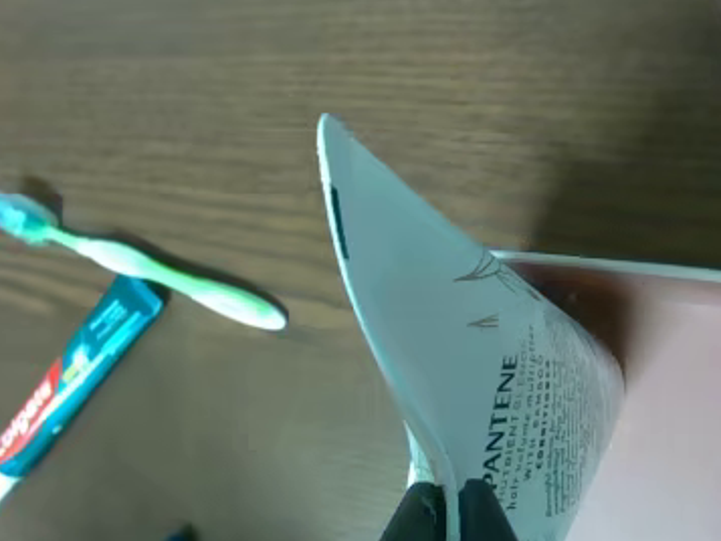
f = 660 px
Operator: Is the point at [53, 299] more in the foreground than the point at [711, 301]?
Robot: nope
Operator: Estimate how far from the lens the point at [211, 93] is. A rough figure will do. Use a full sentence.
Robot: The camera is separated from the point at [211, 93] by 0.35 m.
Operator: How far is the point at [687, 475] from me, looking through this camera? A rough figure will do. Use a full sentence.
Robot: By my estimate, the point at [687, 475] is 0.23 m from the camera.
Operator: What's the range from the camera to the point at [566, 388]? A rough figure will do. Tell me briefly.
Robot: The point at [566, 388] is at a depth of 0.14 m.
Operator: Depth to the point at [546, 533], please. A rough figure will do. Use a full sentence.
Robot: Relative to the camera, the point at [546, 533] sits at a depth of 0.13 m.
